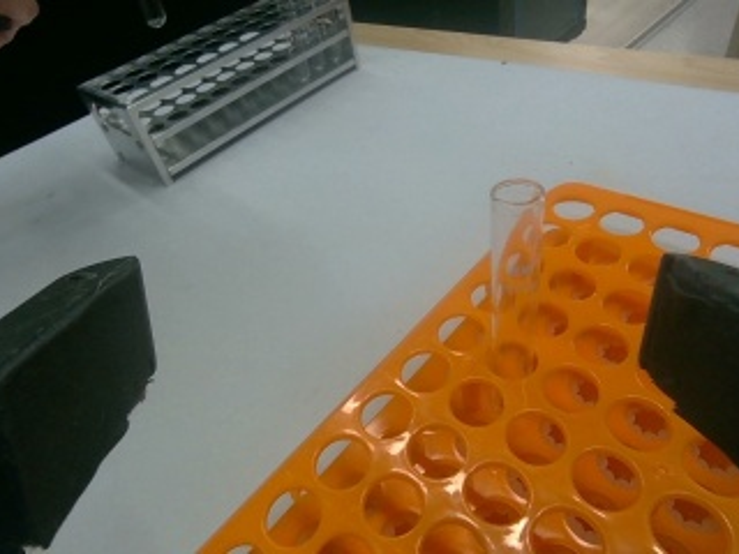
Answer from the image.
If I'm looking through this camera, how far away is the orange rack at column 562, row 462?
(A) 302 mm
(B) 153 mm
(B)
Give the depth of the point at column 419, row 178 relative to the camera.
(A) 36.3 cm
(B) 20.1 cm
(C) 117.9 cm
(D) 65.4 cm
(A)
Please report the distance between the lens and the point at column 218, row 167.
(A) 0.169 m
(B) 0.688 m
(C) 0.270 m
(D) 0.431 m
(D)
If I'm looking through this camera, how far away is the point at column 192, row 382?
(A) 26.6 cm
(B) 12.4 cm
(A)
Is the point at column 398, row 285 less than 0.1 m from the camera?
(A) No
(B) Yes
(A)
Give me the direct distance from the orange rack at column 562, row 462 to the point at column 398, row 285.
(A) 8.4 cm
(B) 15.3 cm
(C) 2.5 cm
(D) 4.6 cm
(B)
